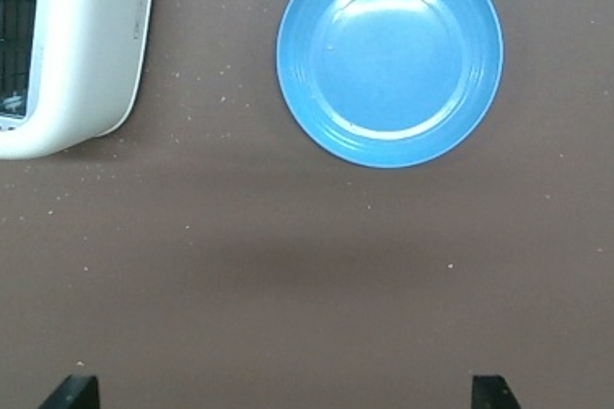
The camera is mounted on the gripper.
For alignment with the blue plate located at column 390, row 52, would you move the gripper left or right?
Right, I think.
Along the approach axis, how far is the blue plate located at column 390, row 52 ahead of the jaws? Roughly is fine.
Approximately 42 cm.
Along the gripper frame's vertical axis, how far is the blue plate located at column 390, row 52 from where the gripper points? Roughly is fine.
The gripper should go 11 cm up.
